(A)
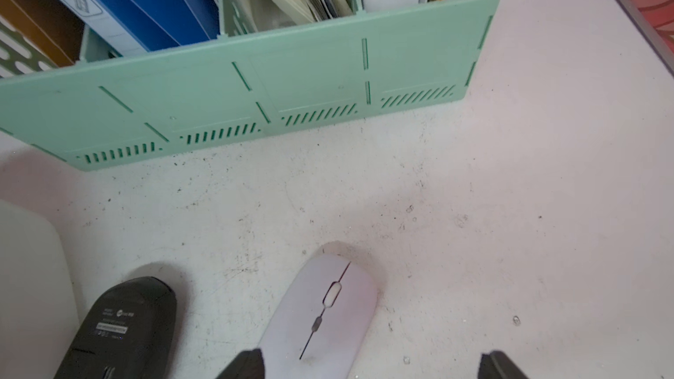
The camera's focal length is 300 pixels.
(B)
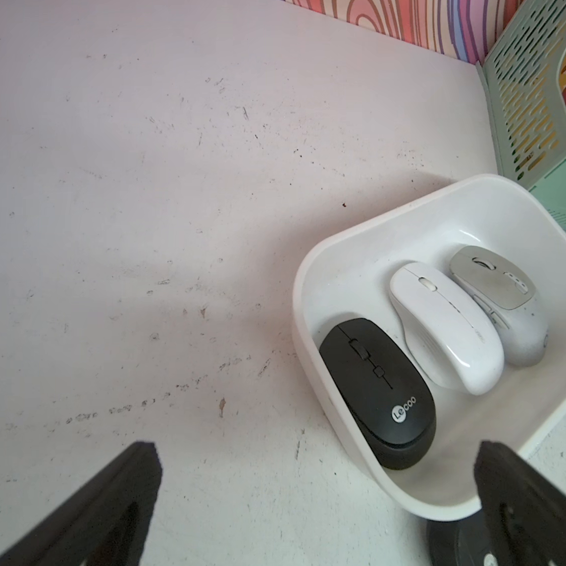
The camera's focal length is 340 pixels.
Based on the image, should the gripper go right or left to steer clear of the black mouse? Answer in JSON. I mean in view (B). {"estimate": "left"}
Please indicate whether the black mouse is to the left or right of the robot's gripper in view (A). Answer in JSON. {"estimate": "left"}
